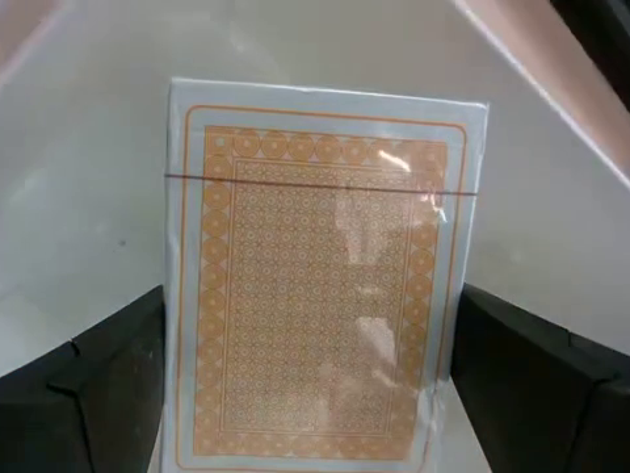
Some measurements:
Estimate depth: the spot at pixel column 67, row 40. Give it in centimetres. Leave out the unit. 14.3
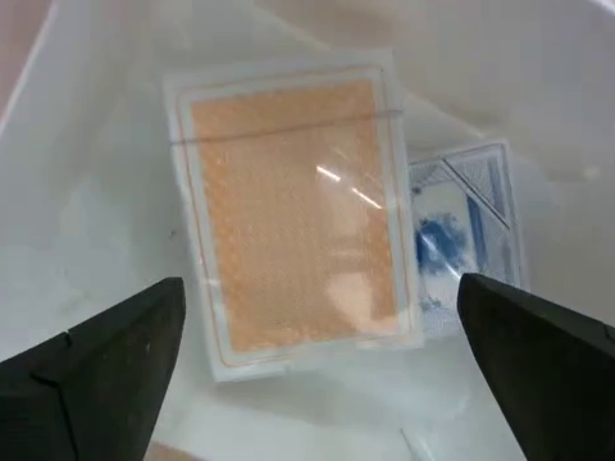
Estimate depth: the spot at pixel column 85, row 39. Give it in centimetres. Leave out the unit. 14.7
